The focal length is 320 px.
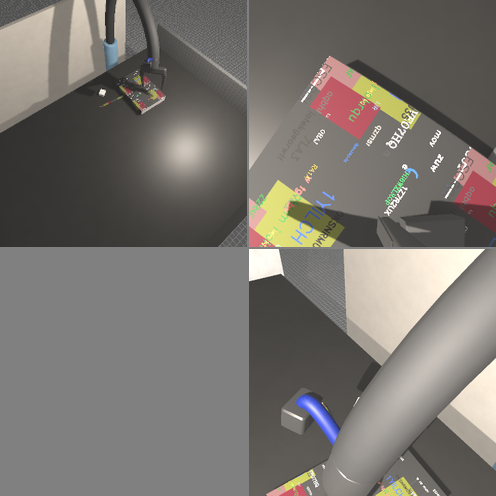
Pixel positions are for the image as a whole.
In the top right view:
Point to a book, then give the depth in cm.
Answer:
(366, 176), 22.1 cm

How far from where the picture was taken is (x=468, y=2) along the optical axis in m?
0.289

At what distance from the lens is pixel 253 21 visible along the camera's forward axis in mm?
276

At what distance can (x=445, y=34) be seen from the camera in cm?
28.2

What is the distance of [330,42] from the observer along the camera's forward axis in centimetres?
27.5

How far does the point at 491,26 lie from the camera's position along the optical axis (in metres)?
0.286

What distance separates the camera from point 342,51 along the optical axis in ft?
0.899

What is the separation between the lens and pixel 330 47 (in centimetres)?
27.4
